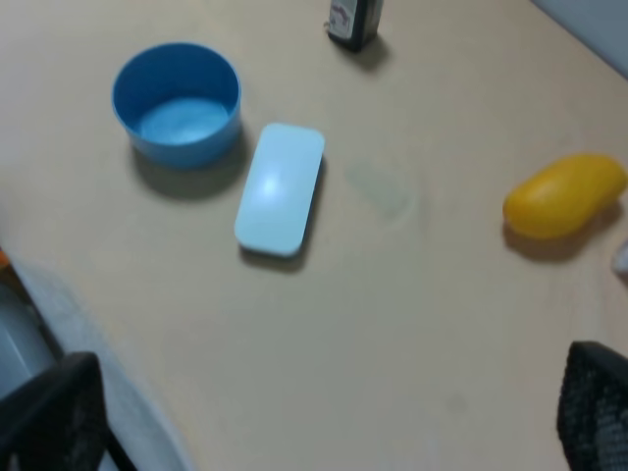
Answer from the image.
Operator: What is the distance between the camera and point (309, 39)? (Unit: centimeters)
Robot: Somewhere near 63.1 cm.
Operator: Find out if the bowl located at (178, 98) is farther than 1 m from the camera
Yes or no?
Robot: no
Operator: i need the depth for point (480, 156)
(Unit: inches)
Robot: Estimated at 22.8 in.
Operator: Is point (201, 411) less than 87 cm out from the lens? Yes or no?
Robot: yes
